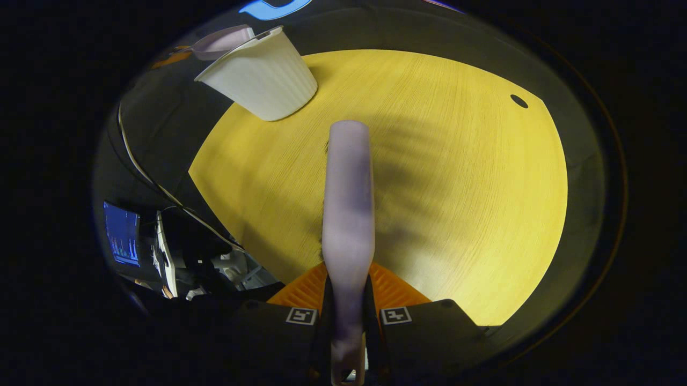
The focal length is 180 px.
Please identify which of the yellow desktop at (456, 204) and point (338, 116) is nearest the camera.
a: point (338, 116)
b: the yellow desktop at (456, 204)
b: the yellow desktop at (456, 204)
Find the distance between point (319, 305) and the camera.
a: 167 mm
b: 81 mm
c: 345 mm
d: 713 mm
b: 81 mm
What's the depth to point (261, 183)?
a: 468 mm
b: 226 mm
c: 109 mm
b: 226 mm
